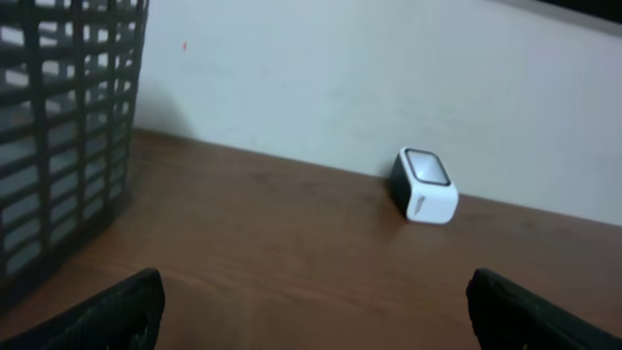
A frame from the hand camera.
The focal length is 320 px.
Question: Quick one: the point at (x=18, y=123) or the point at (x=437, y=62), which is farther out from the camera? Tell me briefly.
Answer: The farther one is the point at (x=437, y=62).

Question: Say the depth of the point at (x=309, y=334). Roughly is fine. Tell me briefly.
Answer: About 297 millimeters from the camera.

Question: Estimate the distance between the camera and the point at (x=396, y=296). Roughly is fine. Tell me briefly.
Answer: 367 millimeters or so.

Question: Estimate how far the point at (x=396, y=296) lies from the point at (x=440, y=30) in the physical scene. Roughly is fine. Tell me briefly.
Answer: Straight line: 434 millimeters.

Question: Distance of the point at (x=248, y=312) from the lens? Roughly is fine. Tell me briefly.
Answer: Close to 303 millimeters.

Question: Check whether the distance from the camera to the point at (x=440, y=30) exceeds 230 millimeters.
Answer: yes

